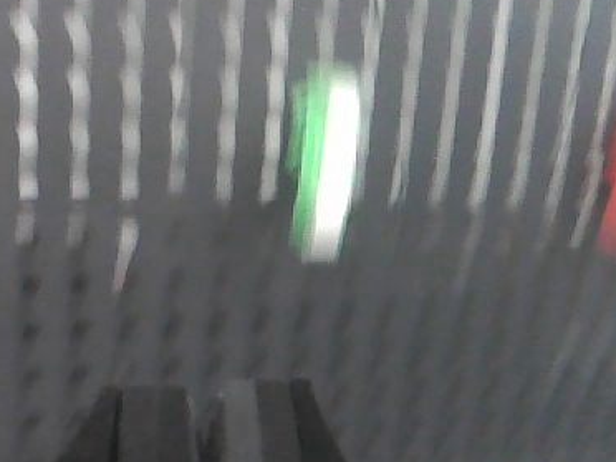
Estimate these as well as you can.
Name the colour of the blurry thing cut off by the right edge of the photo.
Red.

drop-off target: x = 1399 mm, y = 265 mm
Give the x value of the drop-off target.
The x value of the drop-off target is 1399 mm.

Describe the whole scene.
The photo is very blurry and shows a dark grey surface with rows of pale vertical streaks across the top and darker spots lower down. A bright green and white object stands out near the upper middle, and part of something red shows at the right edge. Dark gripper fingers reach in from the bottom, left of centre.

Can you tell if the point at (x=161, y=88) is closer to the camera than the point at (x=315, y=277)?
yes

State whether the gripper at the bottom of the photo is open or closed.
It looks closed.

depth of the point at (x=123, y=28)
approx. 26.4 cm

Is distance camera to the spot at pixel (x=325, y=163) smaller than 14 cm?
no

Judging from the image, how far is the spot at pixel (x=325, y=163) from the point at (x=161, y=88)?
approx. 6.1 cm

